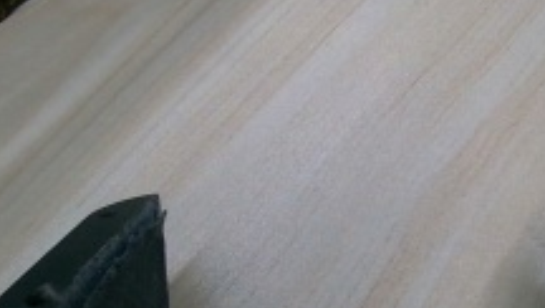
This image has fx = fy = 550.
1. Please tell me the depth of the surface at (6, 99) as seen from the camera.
Approximately 0.136m
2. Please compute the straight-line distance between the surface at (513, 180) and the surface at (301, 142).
Approximately 0.048m
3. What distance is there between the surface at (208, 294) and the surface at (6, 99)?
Approximately 0.070m
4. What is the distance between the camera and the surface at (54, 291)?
Approximately 0.064m
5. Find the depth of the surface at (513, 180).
Approximately 0.115m
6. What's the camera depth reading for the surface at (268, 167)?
Approximately 0.122m
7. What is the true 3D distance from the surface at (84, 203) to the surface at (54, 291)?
Approximately 0.058m
